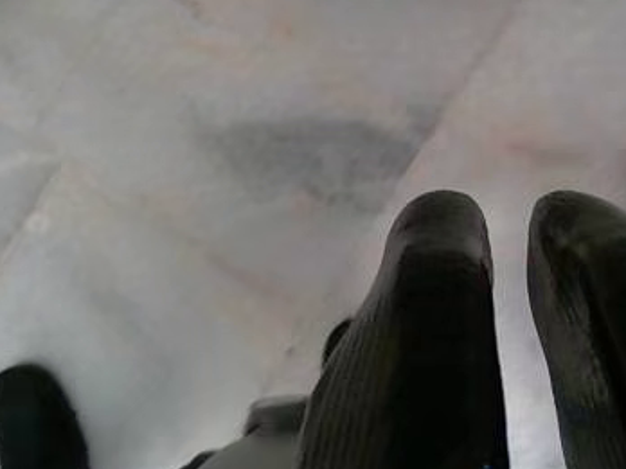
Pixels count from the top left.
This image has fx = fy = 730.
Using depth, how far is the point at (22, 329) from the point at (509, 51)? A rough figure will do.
52 cm
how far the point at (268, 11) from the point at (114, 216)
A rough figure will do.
24 cm
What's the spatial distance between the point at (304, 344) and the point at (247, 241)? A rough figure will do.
11 cm
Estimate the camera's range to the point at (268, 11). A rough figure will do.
69 cm
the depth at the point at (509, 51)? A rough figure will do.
65 cm
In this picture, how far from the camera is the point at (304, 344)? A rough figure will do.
67 cm
